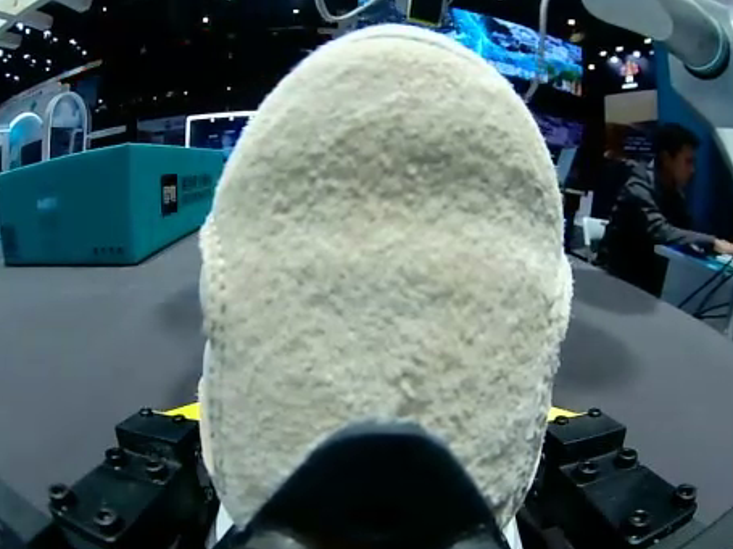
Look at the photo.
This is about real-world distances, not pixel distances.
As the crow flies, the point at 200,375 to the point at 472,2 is 503.7 cm.
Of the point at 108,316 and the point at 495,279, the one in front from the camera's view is the point at 495,279.
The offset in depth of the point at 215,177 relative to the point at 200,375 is 43.2 cm.
